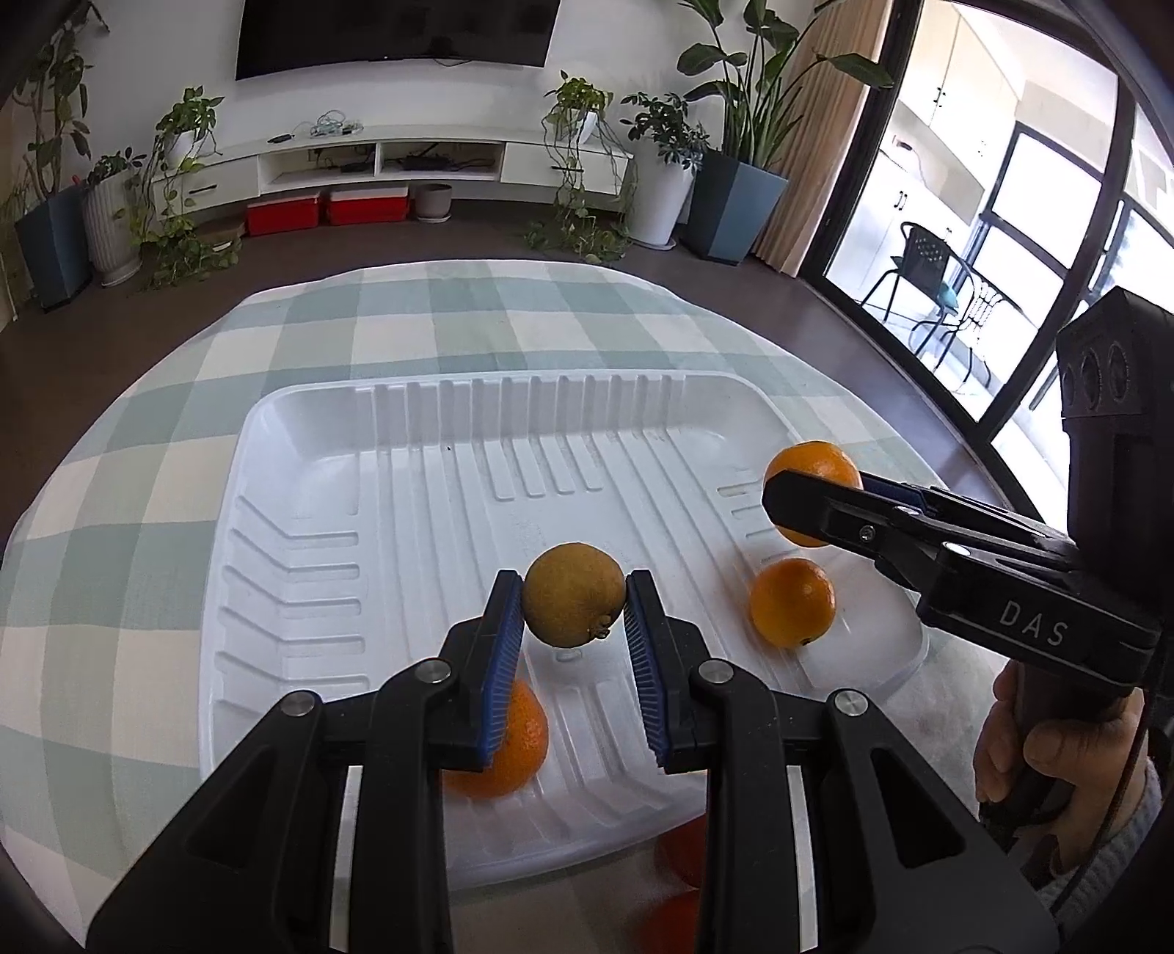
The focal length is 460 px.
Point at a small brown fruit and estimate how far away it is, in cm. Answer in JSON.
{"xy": [572, 591], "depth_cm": 11.3}
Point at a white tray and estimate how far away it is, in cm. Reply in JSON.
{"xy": [376, 505], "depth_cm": 18.2}
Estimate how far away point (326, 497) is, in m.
0.179
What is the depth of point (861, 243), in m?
2.161
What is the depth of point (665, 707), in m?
0.073
